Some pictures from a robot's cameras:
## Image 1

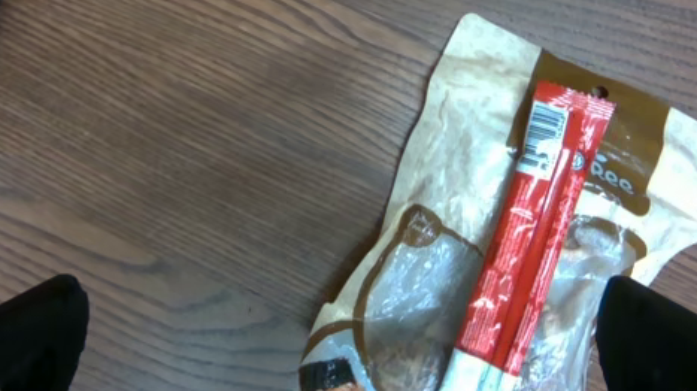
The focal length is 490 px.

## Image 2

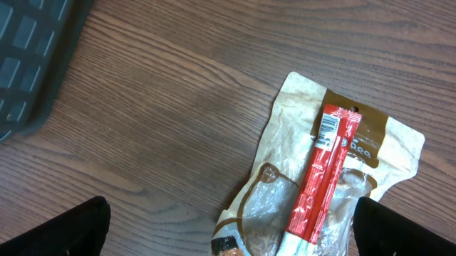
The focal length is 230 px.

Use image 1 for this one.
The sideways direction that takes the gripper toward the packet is right.
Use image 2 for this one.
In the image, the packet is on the right.
